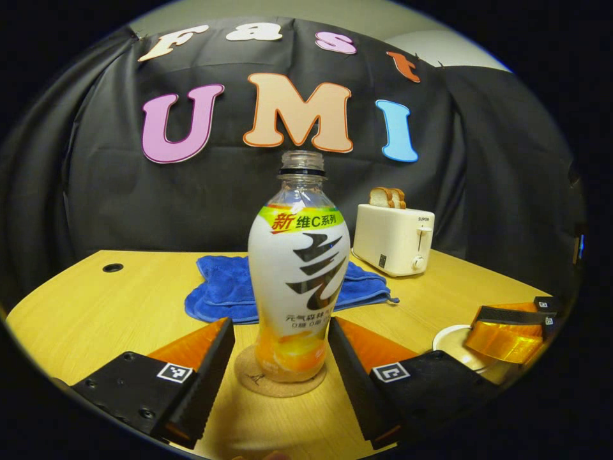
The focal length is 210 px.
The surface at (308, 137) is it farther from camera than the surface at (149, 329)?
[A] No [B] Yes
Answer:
[B] Yes
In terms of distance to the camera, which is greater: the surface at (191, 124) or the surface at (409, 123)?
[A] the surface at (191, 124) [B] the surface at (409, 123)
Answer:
[B] the surface at (409, 123)
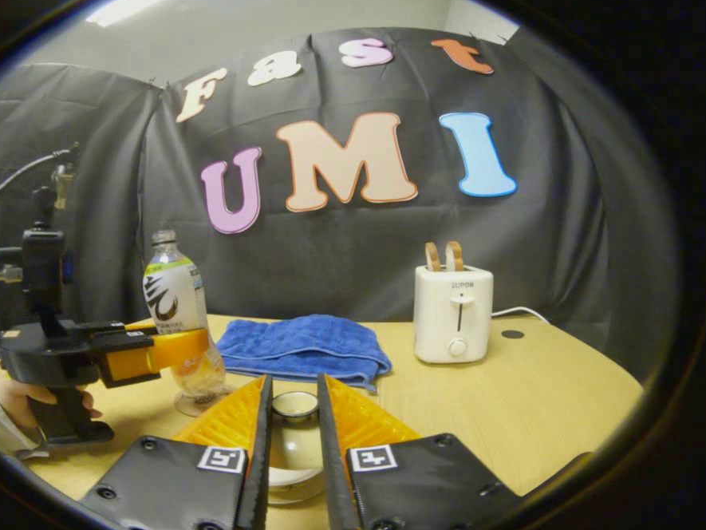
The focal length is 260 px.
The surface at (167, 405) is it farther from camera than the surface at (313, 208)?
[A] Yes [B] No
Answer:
[B] No
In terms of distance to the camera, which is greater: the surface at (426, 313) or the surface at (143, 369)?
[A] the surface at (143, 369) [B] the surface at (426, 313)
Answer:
[B] the surface at (426, 313)
